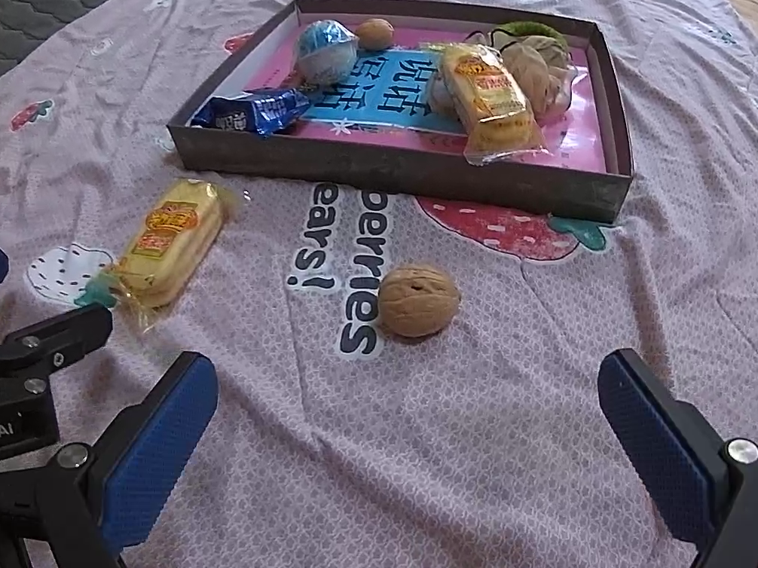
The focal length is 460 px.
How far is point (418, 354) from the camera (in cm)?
19.3
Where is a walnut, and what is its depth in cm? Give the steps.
Location: (419, 299)
Edges: (377, 300), (459, 303)
Size in the image = √((459 - 377)² + (303 - 300)²) = 82 px
True size ≈ 3.5 cm
Distance = focal length × true size / size in the image = 460 × 3.5 / 82 = 19.6 cm
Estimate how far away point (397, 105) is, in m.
0.33
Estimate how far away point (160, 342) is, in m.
0.19
